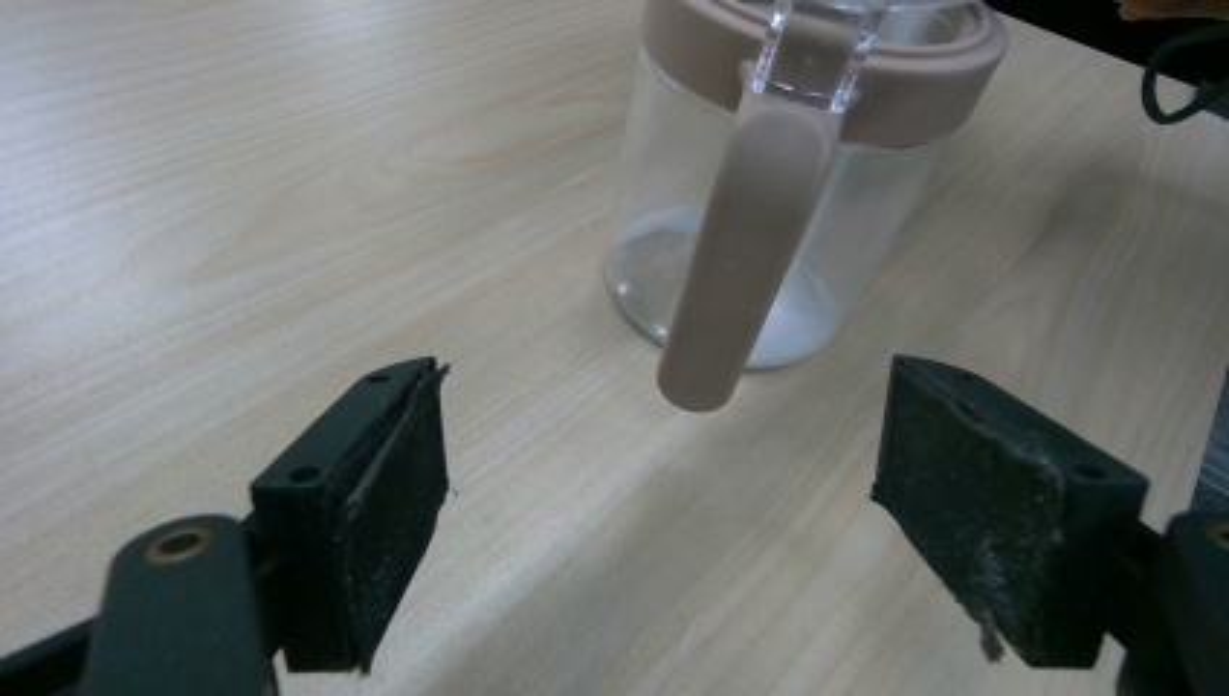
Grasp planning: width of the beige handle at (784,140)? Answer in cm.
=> 1.7cm
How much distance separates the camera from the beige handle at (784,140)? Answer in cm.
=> 10.5cm
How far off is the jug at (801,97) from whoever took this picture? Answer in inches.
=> 4.2in
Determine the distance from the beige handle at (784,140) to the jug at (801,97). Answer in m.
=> 0.009m
